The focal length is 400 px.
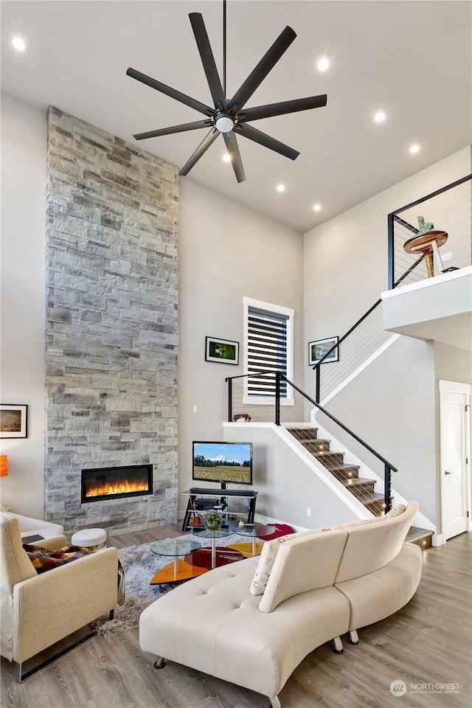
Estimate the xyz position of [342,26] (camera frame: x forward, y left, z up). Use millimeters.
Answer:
(4008, -1055, 3238)

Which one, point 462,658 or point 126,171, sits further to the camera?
point 126,171

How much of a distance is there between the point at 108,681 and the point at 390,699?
1634mm

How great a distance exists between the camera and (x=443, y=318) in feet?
13.6

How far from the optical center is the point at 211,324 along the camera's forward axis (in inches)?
264

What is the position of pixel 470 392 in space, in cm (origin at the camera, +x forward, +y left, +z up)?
(575, -334, -55)

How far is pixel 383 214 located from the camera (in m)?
6.91

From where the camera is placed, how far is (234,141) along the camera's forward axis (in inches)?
135

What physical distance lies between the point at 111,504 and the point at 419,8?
248 inches

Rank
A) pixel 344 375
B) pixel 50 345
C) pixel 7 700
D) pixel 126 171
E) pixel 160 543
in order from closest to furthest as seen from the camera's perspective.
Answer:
pixel 7 700 → pixel 160 543 → pixel 50 345 → pixel 126 171 → pixel 344 375

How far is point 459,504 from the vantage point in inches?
214

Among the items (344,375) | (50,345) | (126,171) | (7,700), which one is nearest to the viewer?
(7,700)

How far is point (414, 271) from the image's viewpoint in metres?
6.25

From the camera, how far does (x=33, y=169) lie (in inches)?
196

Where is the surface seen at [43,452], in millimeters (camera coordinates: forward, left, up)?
(4734, 2246, -1151)

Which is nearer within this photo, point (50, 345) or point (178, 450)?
point (50, 345)

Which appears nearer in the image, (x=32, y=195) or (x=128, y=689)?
(x=128, y=689)

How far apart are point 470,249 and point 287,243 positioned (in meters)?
3.45

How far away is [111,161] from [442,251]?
494 centimetres

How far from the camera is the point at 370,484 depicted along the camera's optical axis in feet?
18.8

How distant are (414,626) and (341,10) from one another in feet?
17.7

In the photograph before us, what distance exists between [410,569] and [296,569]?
143cm

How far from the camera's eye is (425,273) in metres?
6.15
